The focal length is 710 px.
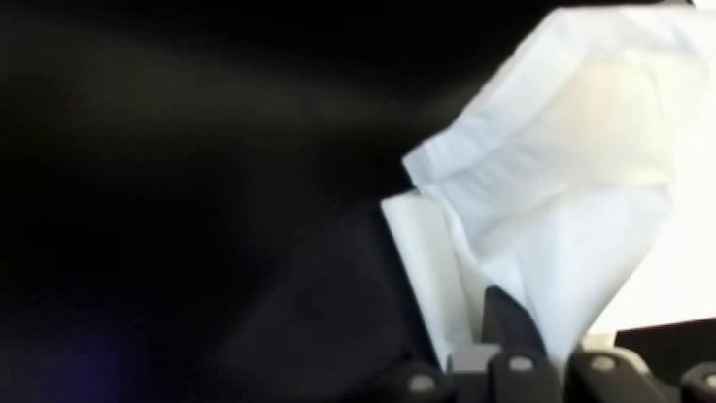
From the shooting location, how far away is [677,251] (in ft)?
0.502

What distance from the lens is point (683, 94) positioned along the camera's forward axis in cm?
15.1

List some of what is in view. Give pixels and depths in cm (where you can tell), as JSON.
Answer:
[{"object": "paper towel", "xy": [568, 155], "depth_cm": 15.5}, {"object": "laptop screen", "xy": [100, 194]}]

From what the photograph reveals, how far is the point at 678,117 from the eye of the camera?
5.95 inches

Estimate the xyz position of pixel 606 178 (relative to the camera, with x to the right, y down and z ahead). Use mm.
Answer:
(53, -5, 151)

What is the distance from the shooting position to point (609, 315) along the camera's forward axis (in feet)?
0.484

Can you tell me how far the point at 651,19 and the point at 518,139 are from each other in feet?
0.123

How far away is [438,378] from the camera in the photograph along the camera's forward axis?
0.119m

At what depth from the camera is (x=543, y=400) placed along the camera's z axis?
0.111 m

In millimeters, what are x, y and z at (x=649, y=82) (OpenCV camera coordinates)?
(62, -25, 152)

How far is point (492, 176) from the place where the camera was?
0.166 m

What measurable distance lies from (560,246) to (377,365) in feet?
0.223

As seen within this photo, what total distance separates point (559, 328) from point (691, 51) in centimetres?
6.7

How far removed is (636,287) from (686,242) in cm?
1.6

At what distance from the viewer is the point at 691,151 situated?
0.151 metres
